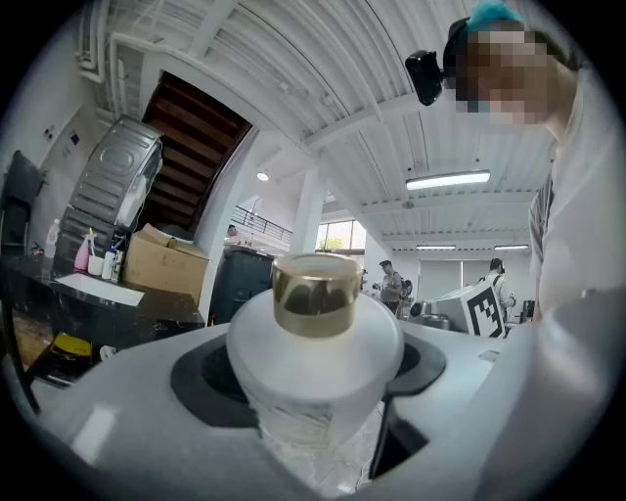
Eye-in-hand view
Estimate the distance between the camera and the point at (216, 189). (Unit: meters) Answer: 2.06
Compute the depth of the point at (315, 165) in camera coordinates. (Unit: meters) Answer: 1.95
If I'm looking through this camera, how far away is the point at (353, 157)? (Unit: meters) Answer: 1.97
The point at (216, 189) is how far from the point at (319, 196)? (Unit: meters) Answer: 1.67
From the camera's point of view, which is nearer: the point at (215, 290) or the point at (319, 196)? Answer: point at (215, 290)
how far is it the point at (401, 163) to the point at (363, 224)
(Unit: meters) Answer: 1.88
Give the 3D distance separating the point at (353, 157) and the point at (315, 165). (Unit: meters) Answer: 0.61
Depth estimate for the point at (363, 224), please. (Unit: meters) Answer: 3.60
